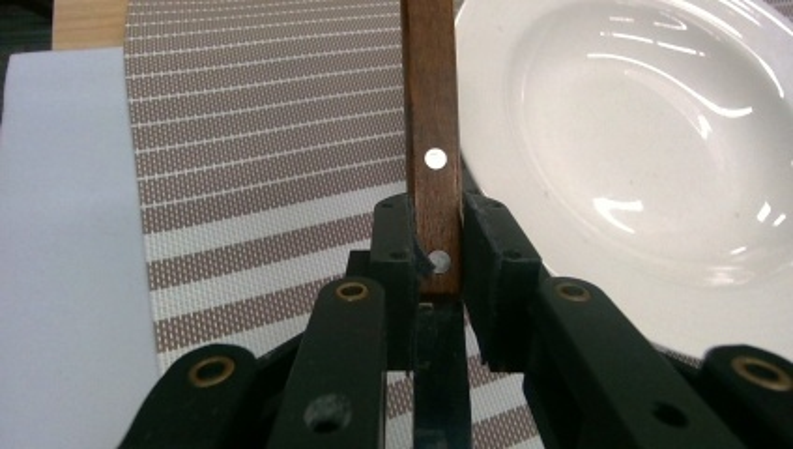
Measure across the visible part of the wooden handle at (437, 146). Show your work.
Real span ≈ 1.3 cm
Endpoints: (408, 148), (457, 146)
Span in pixels = √((457 − 408)² + (148 − 146)²) = 49 px
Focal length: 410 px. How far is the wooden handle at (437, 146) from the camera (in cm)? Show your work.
Depth = focal length × real span / span in pixels = 410 × 1.3 / 49 = 10.9 cm
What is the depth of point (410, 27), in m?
0.111
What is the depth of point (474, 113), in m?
0.163
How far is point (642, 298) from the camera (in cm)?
14.7
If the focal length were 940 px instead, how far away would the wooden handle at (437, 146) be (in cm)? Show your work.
Depth = focal length × real span / span in pixels = 940 × 1.3 / 49 = 24.9 cm
